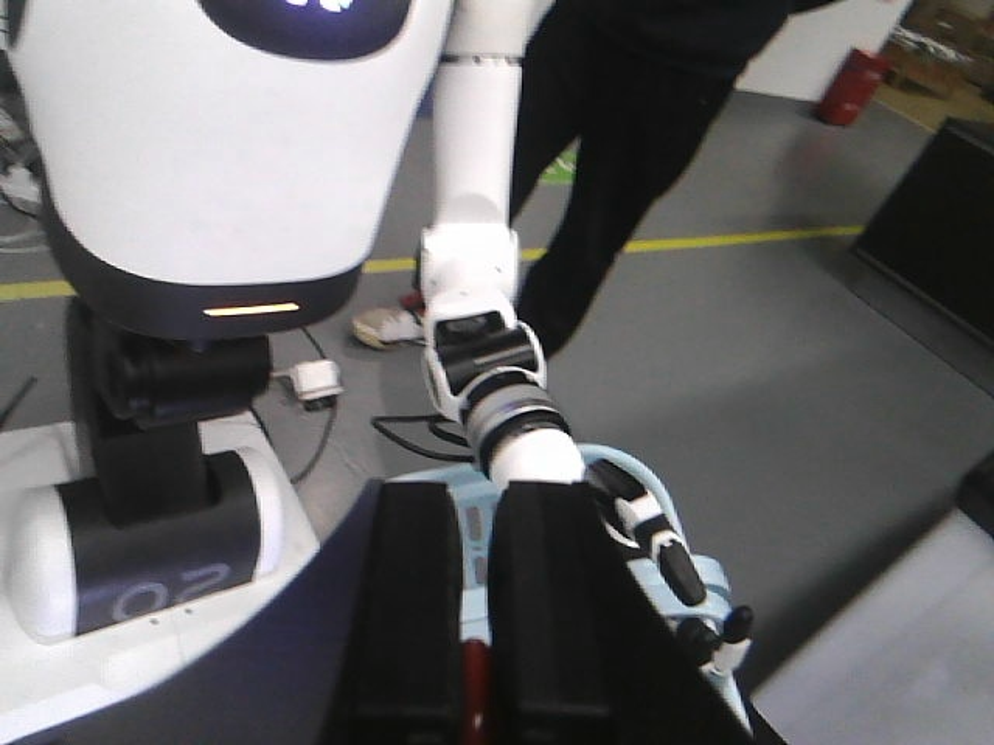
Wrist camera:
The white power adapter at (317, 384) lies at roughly 177.0 cm from the camera.
